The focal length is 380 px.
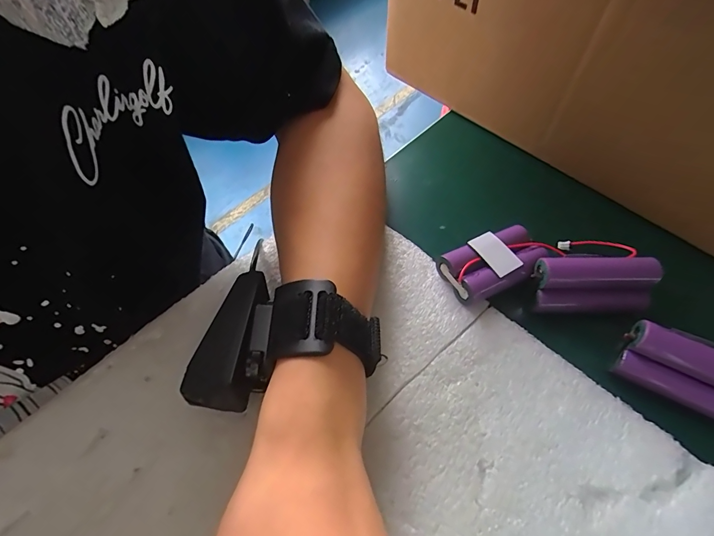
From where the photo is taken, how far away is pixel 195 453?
0.639 feet

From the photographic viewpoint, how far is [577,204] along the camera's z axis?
0.302 metres

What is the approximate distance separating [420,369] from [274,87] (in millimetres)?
183

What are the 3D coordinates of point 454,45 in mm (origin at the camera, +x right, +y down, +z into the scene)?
(77, -176, 297)

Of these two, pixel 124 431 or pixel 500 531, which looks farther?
pixel 124 431

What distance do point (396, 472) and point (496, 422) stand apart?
59mm

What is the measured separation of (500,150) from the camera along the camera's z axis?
32.7 cm

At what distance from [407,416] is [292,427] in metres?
0.080

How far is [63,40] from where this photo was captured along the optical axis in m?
0.170

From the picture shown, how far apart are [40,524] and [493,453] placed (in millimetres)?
221

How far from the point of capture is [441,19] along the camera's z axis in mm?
285

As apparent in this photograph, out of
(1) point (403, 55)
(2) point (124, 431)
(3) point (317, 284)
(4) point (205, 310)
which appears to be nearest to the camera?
(3) point (317, 284)

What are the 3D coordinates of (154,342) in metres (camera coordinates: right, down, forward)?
(-0.121, 0.044, 0.224)

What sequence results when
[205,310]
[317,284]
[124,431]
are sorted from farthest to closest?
1. [205,310]
2. [124,431]
3. [317,284]

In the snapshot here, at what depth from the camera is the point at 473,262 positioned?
23.0 cm

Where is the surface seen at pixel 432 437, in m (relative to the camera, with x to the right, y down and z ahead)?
(0.039, 0.088, 0.194)

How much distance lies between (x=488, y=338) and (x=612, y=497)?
0.091 m

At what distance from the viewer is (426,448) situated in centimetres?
19.2

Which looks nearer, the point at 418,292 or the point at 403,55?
the point at 418,292

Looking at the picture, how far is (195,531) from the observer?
178 mm

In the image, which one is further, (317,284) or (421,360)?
(421,360)

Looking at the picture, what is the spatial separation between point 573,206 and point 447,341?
6.93 inches

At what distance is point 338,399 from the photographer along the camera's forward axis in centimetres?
15.3
